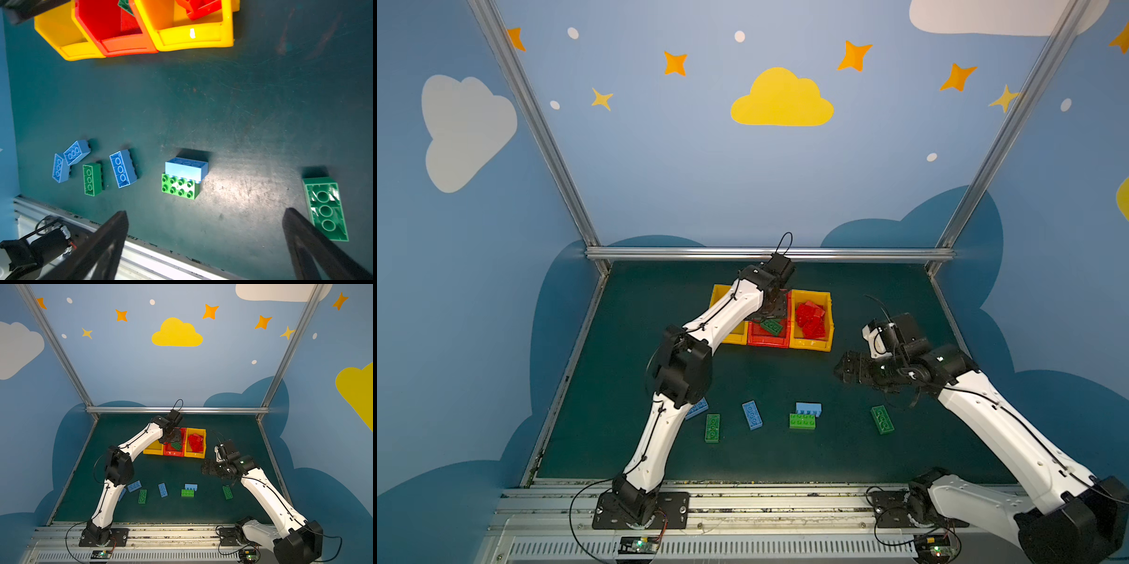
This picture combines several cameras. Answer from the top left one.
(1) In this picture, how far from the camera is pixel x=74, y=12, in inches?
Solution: Approximately 10 in.
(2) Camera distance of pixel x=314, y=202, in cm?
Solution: I'd say 18 cm.
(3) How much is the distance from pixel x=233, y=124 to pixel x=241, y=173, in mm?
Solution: Just about 70 mm.
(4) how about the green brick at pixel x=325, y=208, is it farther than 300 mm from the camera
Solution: no
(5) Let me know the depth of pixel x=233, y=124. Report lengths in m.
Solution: Estimated at 0.23 m.
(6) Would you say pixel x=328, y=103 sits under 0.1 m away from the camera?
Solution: no
